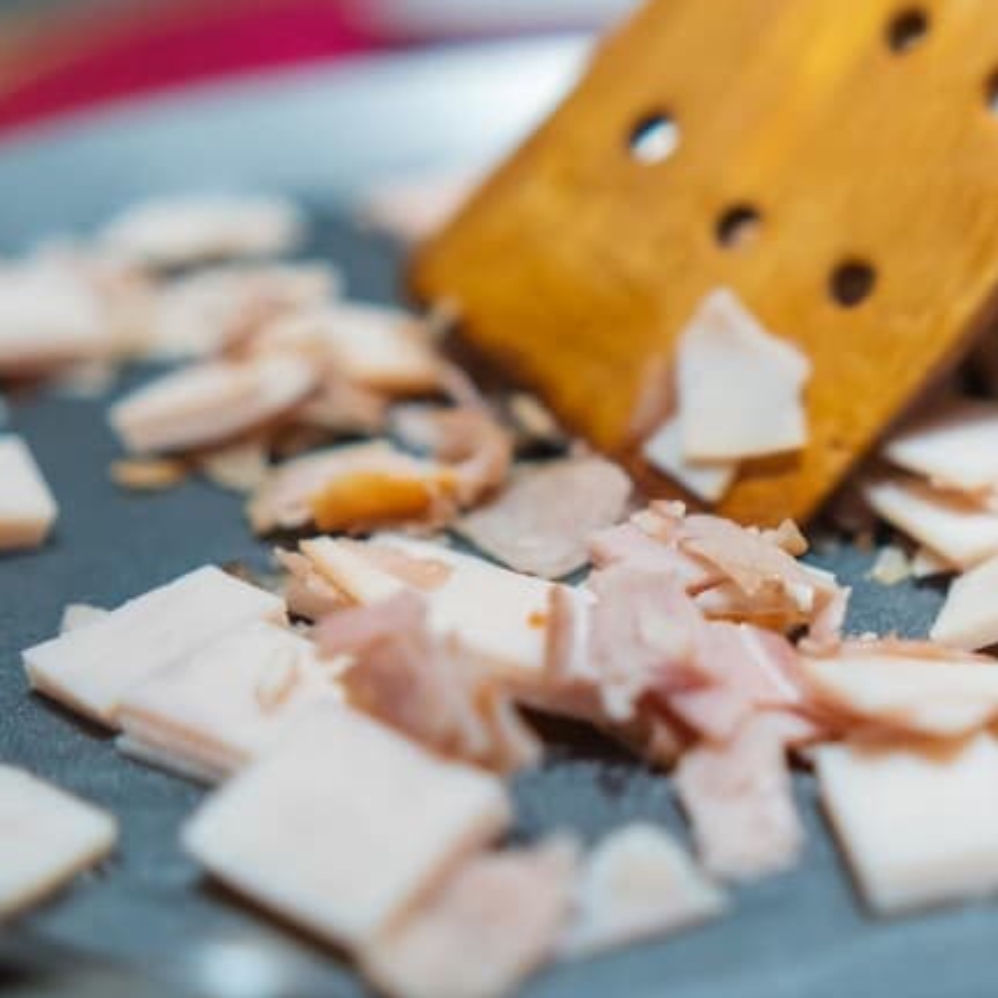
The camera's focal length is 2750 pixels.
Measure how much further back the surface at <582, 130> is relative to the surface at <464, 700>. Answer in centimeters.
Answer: 10.7 centimetres
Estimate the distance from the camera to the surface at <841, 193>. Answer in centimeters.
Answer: 37.7 centimetres
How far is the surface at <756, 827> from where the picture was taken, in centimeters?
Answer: 29.7 centimetres
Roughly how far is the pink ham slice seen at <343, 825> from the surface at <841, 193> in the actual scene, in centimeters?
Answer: 13.2 centimetres
